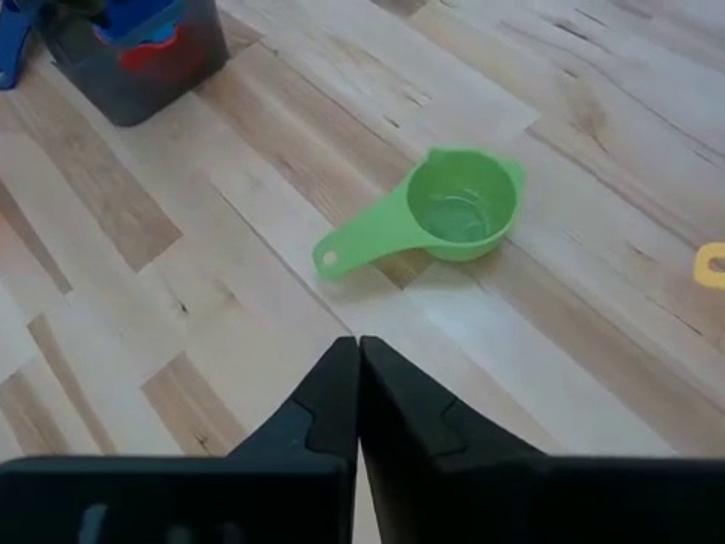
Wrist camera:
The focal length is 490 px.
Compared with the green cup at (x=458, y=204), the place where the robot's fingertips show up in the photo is lower.
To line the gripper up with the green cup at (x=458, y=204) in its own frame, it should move 91 mm to the right and 21 mm down.
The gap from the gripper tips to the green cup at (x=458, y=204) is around 259 mm.
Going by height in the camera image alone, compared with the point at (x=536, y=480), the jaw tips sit higher.
